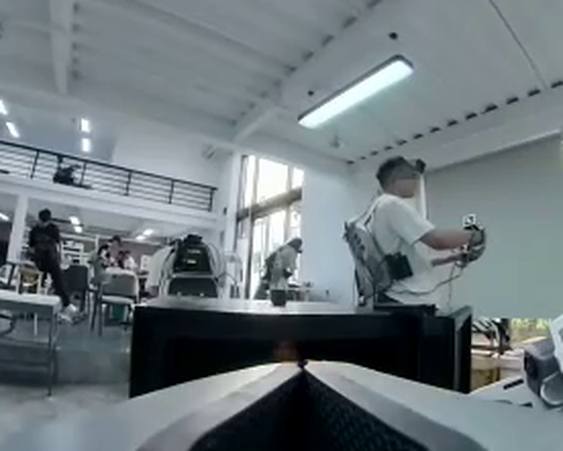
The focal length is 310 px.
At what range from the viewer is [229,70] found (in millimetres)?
2566

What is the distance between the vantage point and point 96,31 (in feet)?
6.708

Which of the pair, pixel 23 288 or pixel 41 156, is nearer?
pixel 23 288

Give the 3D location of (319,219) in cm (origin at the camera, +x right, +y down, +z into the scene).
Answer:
(58.4, -9.2, 476.5)

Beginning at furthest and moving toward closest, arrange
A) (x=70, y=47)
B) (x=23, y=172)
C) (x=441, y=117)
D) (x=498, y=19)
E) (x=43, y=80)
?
(x=23, y=172) > (x=441, y=117) > (x=43, y=80) > (x=70, y=47) > (x=498, y=19)

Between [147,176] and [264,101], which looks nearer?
[264,101]

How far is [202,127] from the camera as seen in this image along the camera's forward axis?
3.302 metres

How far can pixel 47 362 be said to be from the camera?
2.256 meters

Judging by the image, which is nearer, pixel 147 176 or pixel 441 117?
pixel 441 117

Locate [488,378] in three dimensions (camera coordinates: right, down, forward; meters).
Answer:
(1.853, 1.428, 2.325)

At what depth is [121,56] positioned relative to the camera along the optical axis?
2.362 m

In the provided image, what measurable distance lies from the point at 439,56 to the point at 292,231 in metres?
3.296

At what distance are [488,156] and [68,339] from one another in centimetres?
505.6

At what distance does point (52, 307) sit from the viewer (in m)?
2.231

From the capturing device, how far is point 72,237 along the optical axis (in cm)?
433.3

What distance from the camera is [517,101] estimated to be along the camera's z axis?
2.500m

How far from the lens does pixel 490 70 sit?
2.164 m

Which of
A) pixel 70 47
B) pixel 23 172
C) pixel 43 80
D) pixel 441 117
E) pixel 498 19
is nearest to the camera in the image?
pixel 498 19

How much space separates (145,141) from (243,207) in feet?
6.015

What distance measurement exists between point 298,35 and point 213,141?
5.511 feet

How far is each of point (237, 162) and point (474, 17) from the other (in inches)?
152.94

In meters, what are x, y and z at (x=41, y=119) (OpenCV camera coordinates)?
(-3.612, -1.529, 3.876)

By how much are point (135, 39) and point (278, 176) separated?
10.128 feet
